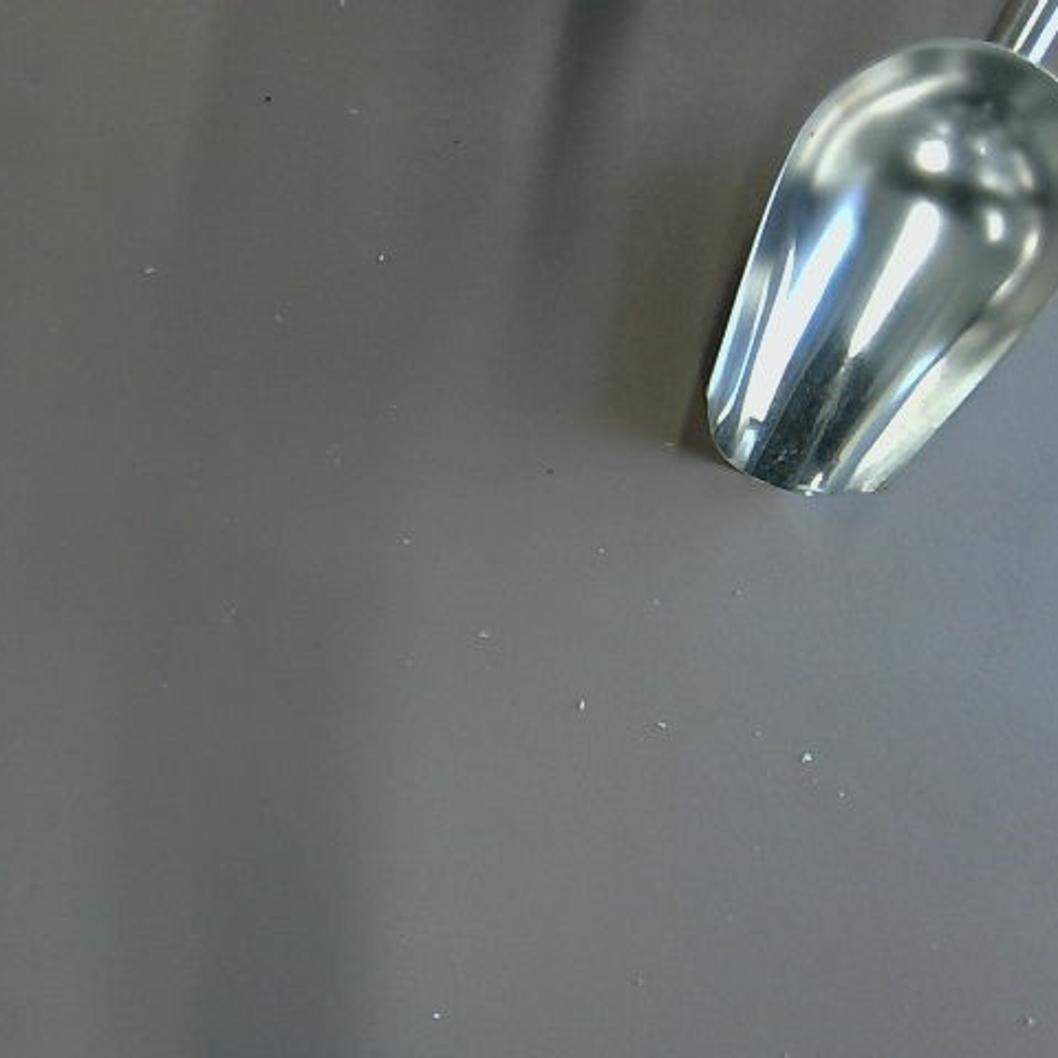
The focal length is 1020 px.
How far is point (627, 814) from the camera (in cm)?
36.7
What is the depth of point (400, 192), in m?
0.368
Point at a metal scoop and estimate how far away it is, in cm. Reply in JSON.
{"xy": [933, 203], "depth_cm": 33.9}
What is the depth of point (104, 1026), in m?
0.371
